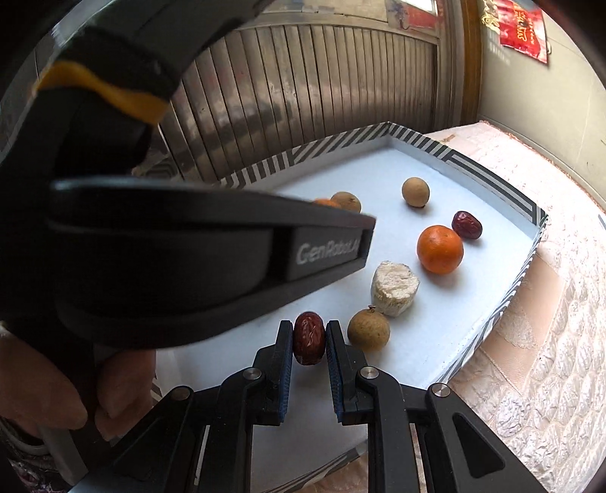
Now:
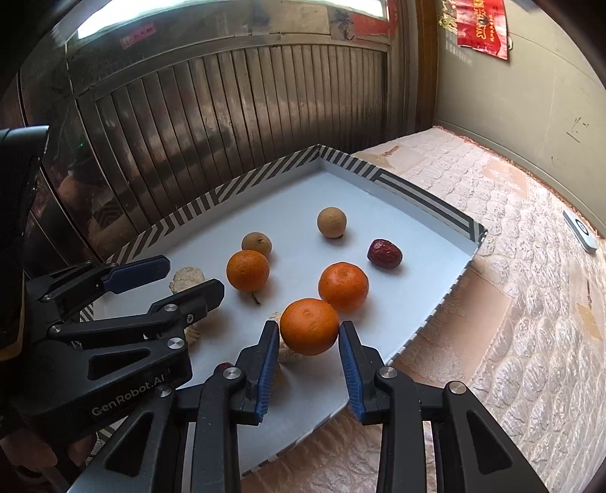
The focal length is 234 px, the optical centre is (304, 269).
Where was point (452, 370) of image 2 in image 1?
[528, 337]
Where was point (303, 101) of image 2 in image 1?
[363, 83]
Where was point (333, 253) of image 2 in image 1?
[418, 220]
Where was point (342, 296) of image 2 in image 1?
[446, 254]
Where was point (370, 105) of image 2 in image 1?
[421, 95]
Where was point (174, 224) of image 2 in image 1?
[246, 180]
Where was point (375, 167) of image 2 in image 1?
[447, 147]
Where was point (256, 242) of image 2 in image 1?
[348, 201]
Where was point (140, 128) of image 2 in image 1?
[204, 89]
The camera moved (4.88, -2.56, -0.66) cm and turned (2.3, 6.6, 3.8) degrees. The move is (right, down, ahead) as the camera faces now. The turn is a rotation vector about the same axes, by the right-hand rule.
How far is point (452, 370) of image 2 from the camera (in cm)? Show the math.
Match in image 1: (528, 337)
Lens distortion: too large to triangulate
Depth ≈ 12.4 cm
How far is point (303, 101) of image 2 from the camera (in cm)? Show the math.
Match in image 1: (363, 83)
Lens distortion: too large to triangulate
Depth ≈ 34.1 cm
